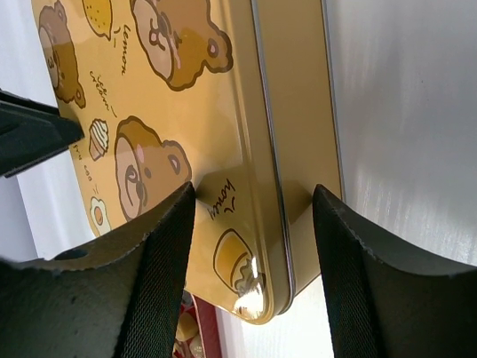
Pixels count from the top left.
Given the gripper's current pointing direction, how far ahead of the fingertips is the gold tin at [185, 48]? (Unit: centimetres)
I'd say 2.9 centimetres.
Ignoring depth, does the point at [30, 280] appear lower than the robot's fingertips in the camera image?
Yes.
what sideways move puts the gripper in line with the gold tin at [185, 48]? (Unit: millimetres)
Should be 25 millimetres to the left.
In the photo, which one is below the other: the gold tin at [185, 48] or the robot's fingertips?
The robot's fingertips appear below the gold tin at [185, 48] in the photo.
